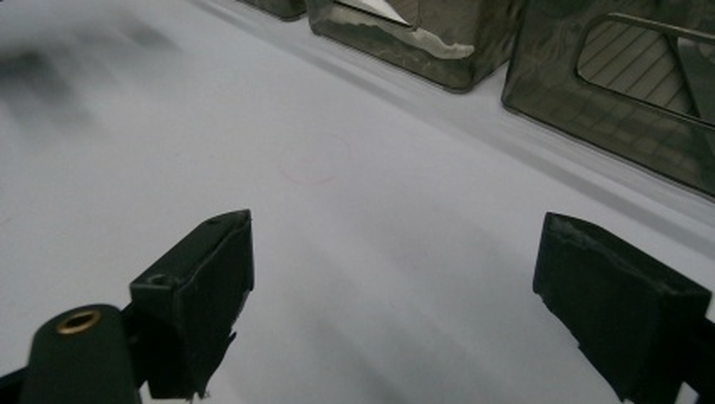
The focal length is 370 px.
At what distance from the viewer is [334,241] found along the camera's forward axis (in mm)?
161

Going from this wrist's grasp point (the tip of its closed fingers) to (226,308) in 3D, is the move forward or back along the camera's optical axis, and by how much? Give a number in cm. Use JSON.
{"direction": "back", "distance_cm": 3.3}

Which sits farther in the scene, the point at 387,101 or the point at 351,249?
the point at 387,101

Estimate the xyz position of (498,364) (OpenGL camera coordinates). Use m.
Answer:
(0.047, -0.054, -0.122)

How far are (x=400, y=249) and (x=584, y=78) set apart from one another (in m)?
0.116

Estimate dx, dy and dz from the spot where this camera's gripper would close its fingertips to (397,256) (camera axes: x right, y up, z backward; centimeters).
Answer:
(0.8, -1.6, -4.0)

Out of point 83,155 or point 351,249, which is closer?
point 351,249

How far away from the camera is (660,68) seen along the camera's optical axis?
219 mm

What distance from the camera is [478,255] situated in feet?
0.491

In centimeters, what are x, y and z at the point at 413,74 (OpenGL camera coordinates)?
(3.7, 8.3, -23.9)

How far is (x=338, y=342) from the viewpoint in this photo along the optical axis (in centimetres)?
13.2

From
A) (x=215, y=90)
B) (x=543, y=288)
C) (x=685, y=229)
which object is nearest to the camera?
(x=543, y=288)

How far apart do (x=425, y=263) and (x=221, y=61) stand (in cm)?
22.7

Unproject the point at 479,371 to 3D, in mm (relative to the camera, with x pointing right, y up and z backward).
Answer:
(41, -56, -121)

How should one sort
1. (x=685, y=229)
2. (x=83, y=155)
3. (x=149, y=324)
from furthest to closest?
(x=83, y=155), (x=685, y=229), (x=149, y=324)

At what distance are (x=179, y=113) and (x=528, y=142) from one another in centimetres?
21.2

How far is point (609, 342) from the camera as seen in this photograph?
0.071 meters

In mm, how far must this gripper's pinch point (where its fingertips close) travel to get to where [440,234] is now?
53

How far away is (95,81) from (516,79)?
0.297m

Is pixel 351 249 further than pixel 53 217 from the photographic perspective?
No

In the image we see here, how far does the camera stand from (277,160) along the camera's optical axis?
7.84 inches

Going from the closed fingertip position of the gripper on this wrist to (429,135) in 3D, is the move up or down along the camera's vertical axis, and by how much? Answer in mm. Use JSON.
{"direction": "up", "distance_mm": 43}

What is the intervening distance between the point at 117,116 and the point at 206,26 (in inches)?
5.16

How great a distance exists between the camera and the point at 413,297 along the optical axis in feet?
0.459

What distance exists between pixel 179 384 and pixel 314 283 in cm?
8.4

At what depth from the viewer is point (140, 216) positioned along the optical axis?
182mm

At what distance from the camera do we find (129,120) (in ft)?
0.785
